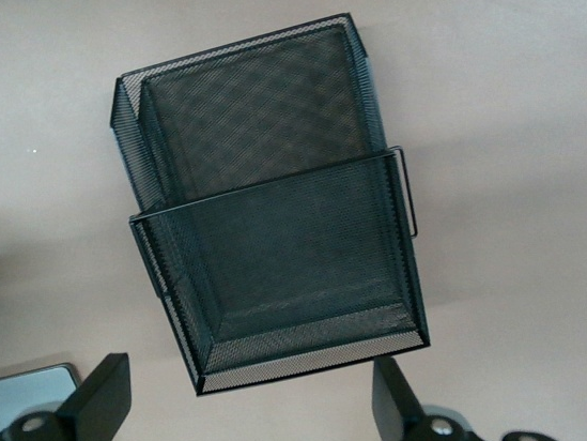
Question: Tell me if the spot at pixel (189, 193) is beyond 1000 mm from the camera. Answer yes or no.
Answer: No

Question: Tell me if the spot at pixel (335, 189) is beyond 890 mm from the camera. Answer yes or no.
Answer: No

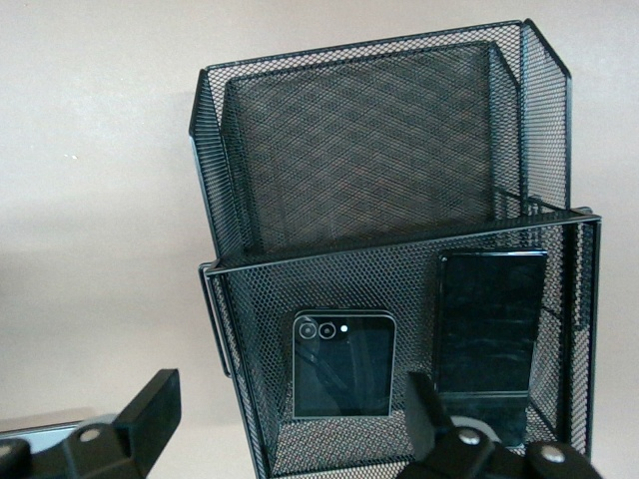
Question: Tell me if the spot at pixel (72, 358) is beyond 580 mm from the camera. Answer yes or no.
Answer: No

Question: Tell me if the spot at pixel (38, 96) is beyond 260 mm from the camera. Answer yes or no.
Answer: Yes

